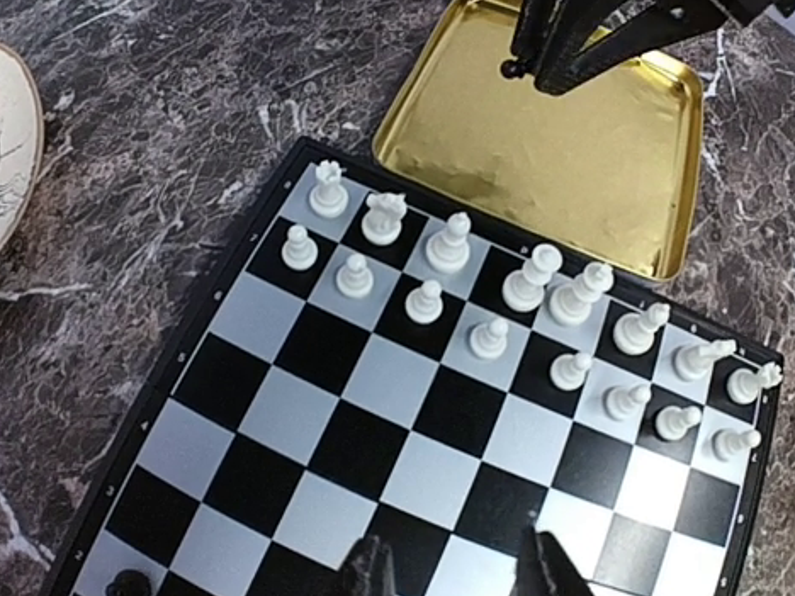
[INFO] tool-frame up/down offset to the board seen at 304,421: down: 3 inches
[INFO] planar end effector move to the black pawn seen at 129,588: left: 5 inches; down: 4 inches
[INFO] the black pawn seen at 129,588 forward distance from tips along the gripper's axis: 2 inches
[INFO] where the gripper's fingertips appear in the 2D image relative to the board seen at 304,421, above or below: below
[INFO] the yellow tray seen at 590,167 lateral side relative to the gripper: right
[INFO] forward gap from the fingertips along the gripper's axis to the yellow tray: 10 inches
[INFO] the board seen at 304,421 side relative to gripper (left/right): left
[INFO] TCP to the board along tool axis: 4 inches
